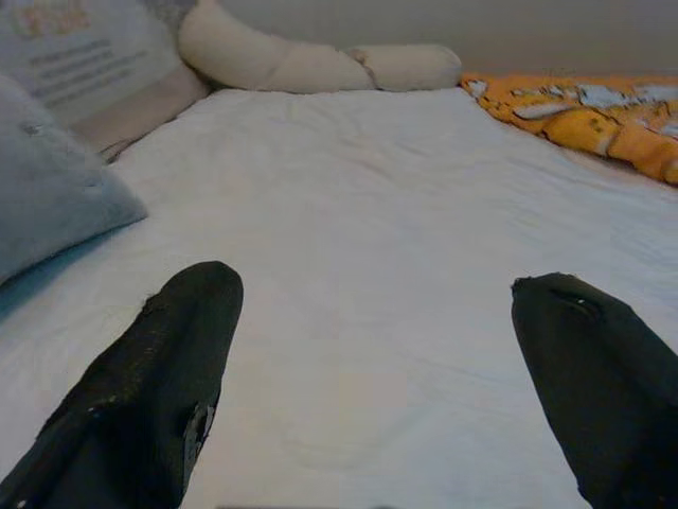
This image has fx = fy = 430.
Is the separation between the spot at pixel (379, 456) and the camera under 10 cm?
no
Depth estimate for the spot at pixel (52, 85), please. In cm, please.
The depth is 69.2 cm.
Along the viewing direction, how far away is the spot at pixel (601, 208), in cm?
About 59.4 cm.
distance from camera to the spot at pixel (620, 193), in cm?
63.3 cm from the camera.
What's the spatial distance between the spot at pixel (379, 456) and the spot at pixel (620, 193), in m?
It comes to 0.561 m.
